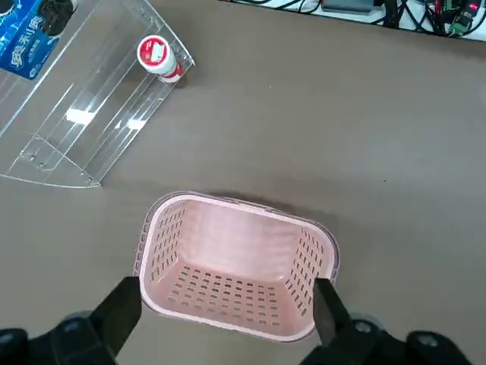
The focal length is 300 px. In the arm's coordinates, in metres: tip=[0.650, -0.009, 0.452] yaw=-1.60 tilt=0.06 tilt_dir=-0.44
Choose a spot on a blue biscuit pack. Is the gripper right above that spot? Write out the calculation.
Blue biscuit pack: pixel (33, 24)
Where the gripper would land: (237, 206)
Error right in the image ~ -0.235 m
Error up in the image ~ 0.224 m
Image right, in the arm's axes = (cos(yaw), sin(yaw)) = (cos(-1.60), sin(-1.60)) = (-0.029, -1.000)
Image up, in the arm's axes = (-sin(yaw), cos(yaw)) = (1.000, -0.029)
Move = error right * image right + error up * image up = -0.235 * (-0.029, -1.000) + 0.224 * (1.000, -0.029) = (0.231, 0.229) m
Target = tip + move = (0.650, -0.009) + (0.231, 0.229) = (0.881, 0.220) m
Distance to move = sqrt(0.231**2 + 0.229**2) = 0.325 m
Lined up (within 0.02 m)? 0.325 >= 0.02, so no
